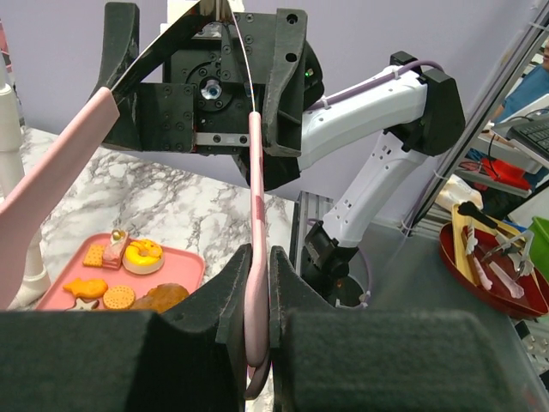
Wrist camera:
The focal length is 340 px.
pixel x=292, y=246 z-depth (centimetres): 75.5
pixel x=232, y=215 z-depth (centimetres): 78.0
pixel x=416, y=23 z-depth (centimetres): 64.0
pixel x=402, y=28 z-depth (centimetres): 64.9
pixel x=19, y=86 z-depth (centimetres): 81.3
